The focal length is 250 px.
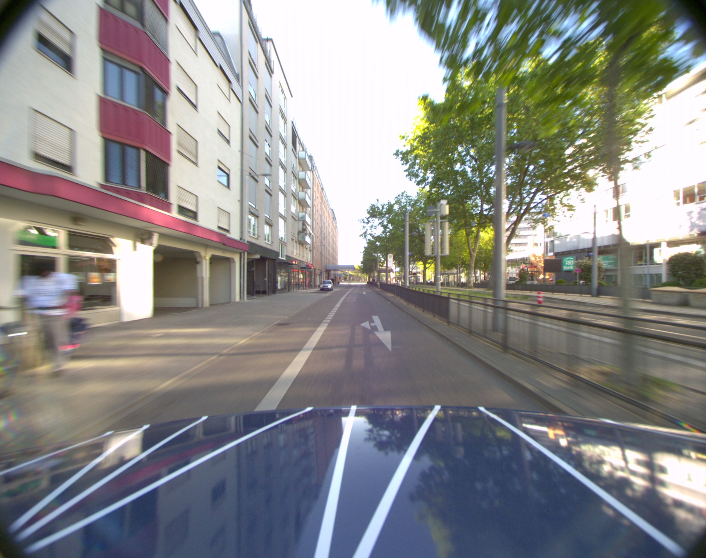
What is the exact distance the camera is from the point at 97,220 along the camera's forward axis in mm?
7420

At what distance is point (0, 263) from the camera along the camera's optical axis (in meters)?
5.60

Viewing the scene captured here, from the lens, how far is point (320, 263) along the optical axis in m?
54.2

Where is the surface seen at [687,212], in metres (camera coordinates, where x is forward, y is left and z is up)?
(29.82, -40.13, 8.32)

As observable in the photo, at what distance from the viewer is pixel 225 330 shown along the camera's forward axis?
797 centimetres

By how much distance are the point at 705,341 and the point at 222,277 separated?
67.8ft

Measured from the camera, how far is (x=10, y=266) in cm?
580

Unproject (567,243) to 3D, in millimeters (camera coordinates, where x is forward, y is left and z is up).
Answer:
(47073, -40410, 7323)

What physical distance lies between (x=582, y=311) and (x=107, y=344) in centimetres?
1824

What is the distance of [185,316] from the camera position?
422 inches

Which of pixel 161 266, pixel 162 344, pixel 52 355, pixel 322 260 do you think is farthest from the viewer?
pixel 322 260

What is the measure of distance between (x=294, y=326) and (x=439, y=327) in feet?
16.4

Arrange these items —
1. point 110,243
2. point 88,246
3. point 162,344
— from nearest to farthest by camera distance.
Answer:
point 162,344 < point 110,243 < point 88,246

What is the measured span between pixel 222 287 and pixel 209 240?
617 cm

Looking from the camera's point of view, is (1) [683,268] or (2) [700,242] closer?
(1) [683,268]

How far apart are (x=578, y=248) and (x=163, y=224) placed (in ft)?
195

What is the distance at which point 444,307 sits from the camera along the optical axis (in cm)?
761

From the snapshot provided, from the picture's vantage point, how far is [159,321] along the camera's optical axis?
9535mm

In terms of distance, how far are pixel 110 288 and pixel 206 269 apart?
4.84 metres

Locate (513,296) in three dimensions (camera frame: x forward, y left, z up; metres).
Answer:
(19.84, -12.72, -1.20)

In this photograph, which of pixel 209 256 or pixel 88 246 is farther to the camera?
pixel 209 256

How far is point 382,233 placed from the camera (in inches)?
1142
